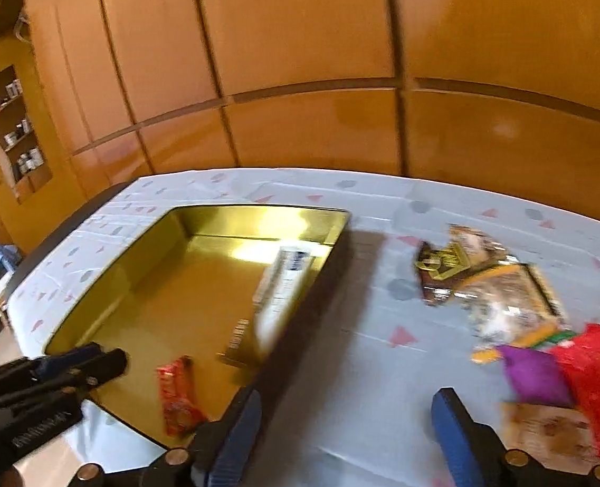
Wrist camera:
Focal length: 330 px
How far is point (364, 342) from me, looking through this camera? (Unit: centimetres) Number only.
26.6
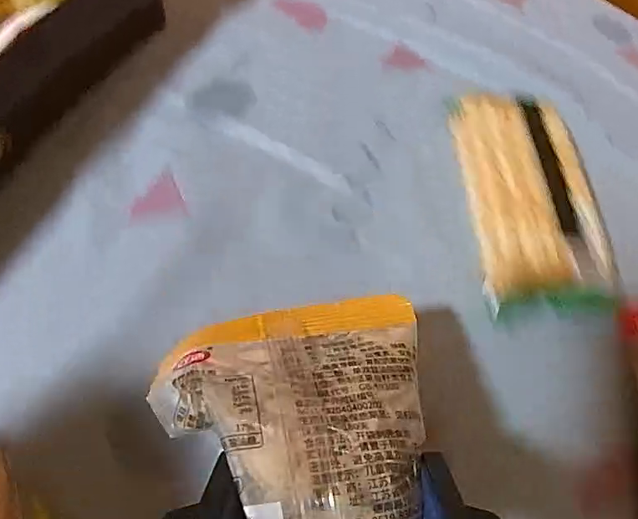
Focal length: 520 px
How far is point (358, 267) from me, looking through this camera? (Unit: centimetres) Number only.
17.7
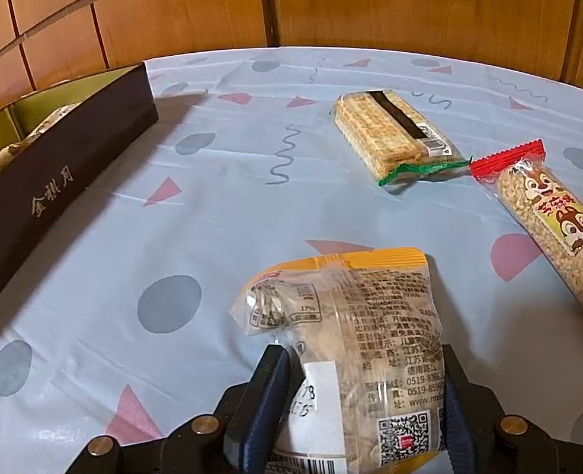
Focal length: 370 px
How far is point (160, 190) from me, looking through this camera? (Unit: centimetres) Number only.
21.9
